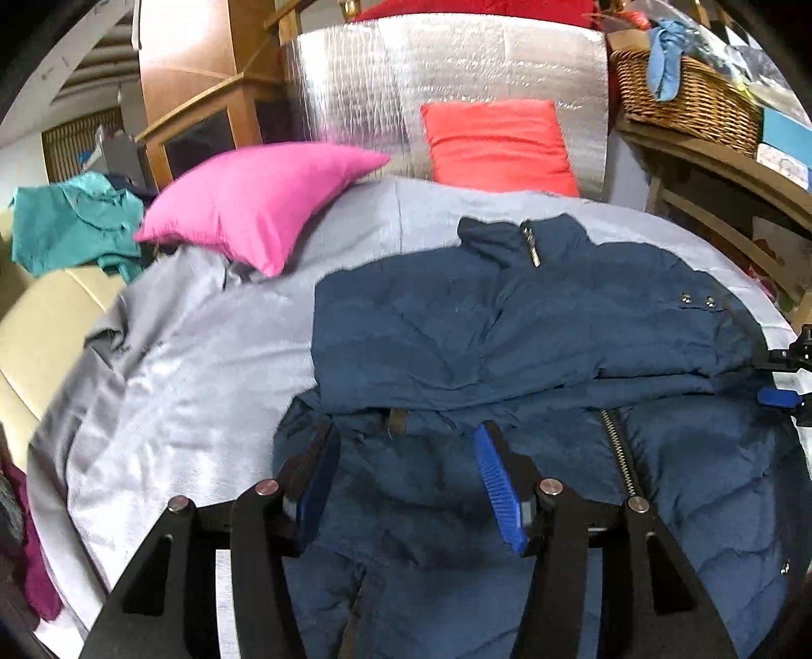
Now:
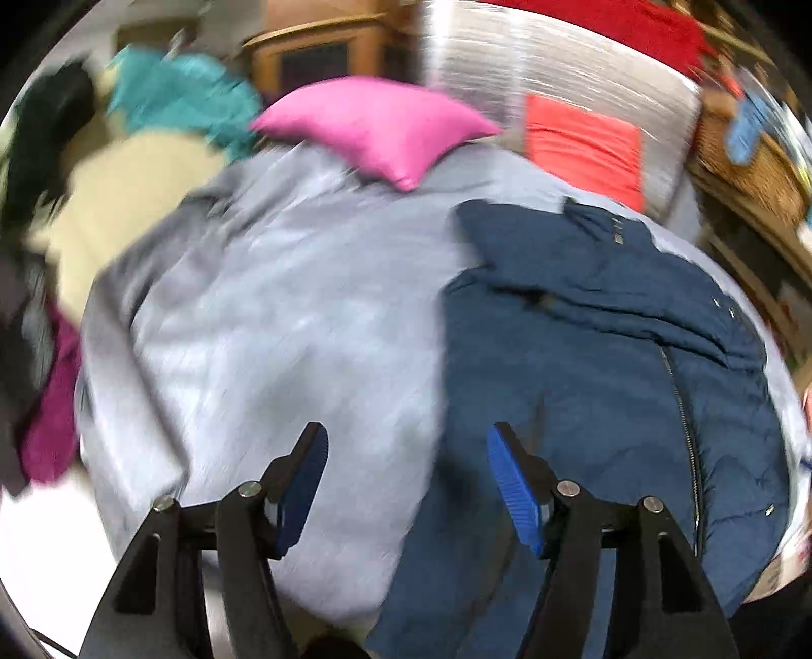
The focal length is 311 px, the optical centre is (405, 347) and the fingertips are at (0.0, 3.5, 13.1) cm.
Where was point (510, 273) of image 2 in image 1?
[342, 393]
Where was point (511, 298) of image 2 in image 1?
[358, 422]
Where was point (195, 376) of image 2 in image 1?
[106, 540]
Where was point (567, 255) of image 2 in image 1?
[432, 327]
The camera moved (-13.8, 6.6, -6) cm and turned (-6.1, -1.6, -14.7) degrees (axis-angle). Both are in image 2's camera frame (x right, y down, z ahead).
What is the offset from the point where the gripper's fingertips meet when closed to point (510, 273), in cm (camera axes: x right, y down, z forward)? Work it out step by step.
In image 1: (342, 393)
Lens distortion: small
Corrected for the turn = (342, 393) rotated by (6.1, 1.6, 14.7) degrees = (346, 344)
Shift in x = 346 - 510 = -164 px
Pixels from centre = 346 - 405 = -59 px
Depth = (focal length * move right - pixels from centre * move ahead) / shift = (311 * (-13.8) - (-59) * (-6)) / (-164) = (-4291.8 - 354) / (-164) = -4645.8 / (-164) = 28.3 cm
Right of the camera ≈ 10.1 cm
Down from the camera ≈ -7.2 cm
From the fingertips = (right, down, depth) - fingertips = (10.1, -7.2, 28.3) - (0.0, 3.5, 13.1) = (10.1, -10.7, 15.2) cm
Is that point where the fingertips would close? no
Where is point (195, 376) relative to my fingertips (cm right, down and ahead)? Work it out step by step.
In image 1: (106, 540)
Lens distortion: too large to triangulate
Depth by eye ≈ 23.2 cm
Right of the camera ≈ -18.8 cm
Down from the camera ≈ 2.6 cm
From the fingertips = (right, down, depth) - fingertips = (-18.8, 2.6, 23.2) - (0.0, 3.5, 13.1) = (-18.8, -0.9, 10.1) cm
Is that point where the fingertips would close? no
